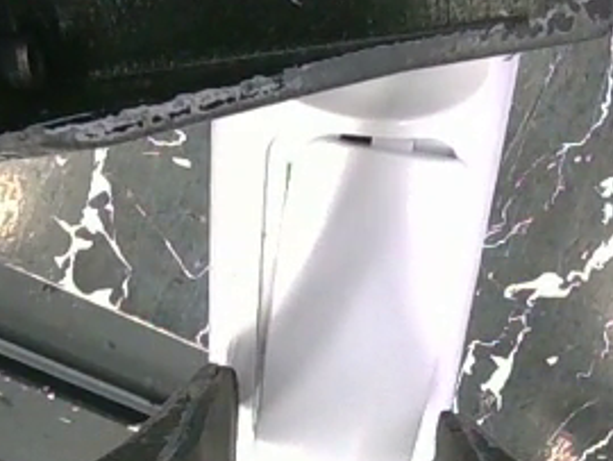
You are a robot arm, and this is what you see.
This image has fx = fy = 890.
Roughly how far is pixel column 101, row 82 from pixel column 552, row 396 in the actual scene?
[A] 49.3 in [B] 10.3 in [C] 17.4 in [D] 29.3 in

B

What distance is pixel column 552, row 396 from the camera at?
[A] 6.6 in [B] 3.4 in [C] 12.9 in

C

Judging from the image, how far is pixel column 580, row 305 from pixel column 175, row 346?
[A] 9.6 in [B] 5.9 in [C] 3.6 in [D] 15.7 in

B

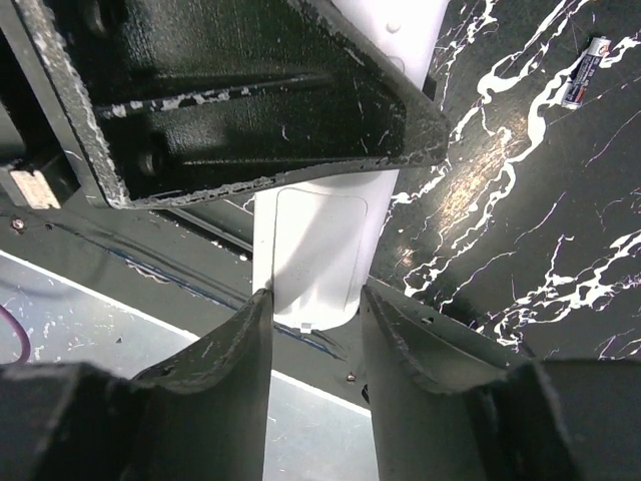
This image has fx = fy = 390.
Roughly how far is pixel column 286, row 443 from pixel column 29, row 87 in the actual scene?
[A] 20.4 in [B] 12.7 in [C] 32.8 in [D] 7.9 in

A

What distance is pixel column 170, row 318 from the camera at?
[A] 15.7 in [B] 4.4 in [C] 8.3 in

A

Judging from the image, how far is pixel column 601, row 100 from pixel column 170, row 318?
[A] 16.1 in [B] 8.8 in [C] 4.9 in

A

